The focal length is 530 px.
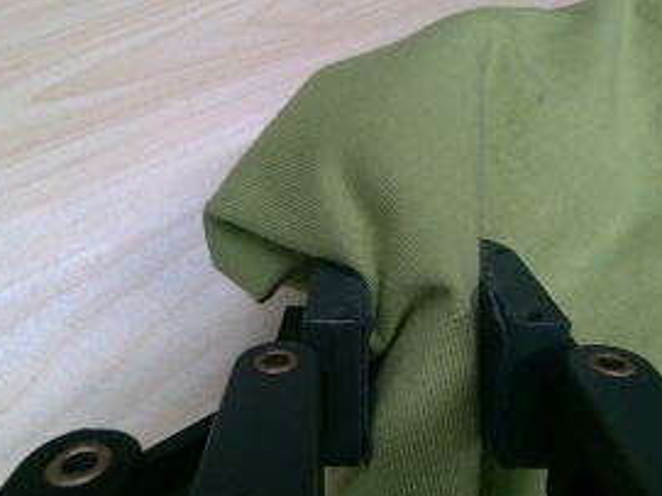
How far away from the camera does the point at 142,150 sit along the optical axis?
16.1cm

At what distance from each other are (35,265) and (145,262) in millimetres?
27

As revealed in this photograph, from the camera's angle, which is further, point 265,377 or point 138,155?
point 138,155

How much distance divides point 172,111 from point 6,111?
0.045 m

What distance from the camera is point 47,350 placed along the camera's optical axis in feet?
0.441

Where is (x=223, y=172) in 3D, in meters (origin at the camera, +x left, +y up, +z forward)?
(0.032, 0.023, 0.163)

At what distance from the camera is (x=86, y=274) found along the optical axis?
0.471 ft

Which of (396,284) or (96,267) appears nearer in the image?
(396,284)

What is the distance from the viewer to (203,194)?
159mm

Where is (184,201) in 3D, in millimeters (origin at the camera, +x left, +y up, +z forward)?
(42, 13, 157)

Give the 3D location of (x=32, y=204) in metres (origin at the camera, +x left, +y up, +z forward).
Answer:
(0.080, 0.012, 0.149)

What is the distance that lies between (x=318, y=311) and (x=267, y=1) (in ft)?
0.504

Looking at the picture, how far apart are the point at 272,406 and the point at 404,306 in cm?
3.1

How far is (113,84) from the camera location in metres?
0.169

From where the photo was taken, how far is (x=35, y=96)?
16.3cm

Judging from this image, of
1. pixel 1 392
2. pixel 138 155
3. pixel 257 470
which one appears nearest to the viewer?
pixel 257 470

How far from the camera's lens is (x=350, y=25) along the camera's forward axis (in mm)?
197

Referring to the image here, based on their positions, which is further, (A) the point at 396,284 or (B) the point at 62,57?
(B) the point at 62,57

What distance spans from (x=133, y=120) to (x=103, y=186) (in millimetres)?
24

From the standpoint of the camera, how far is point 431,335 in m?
0.083

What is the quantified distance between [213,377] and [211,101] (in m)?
0.087

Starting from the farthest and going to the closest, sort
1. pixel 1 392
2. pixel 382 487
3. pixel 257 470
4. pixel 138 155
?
pixel 138 155 > pixel 1 392 > pixel 382 487 > pixel 257 470

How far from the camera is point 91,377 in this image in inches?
5.26
